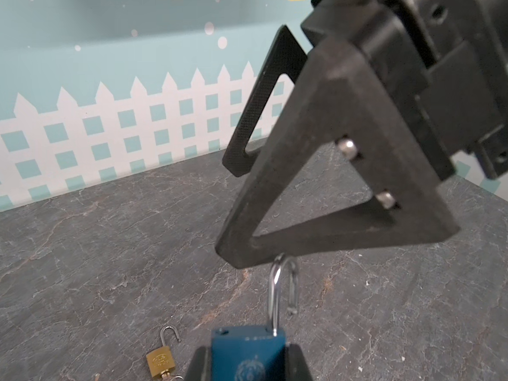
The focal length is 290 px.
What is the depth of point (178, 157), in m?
0.66
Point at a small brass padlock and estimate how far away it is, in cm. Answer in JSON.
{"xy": [159, 358], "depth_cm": 30.6}
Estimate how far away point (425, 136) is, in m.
0.07
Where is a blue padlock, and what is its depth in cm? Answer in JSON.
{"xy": [248, 348], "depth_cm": 9.1}
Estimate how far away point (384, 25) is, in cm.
6.4
